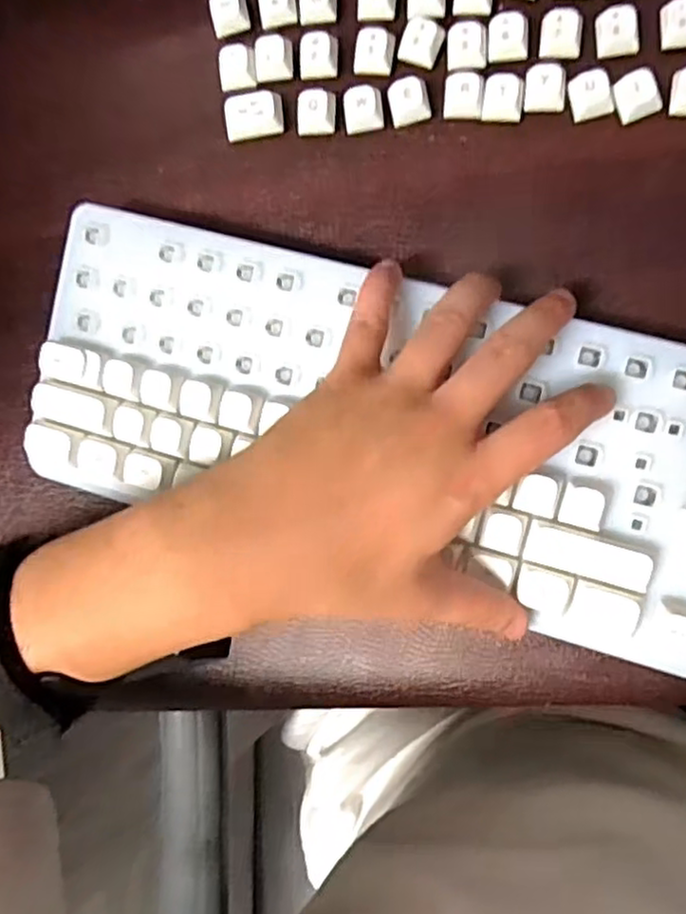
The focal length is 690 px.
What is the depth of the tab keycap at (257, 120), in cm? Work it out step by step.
Edge pixels: (224, 121), (283, 111)
Physical span ≈ 2.8 cm
Span in the image = √((283 − 224)² + (121 − 111)²) = 60 px
Distance from the camera = focal length × physical span / span in the image = 690 × 2.8 / 60 = 32.2 cm
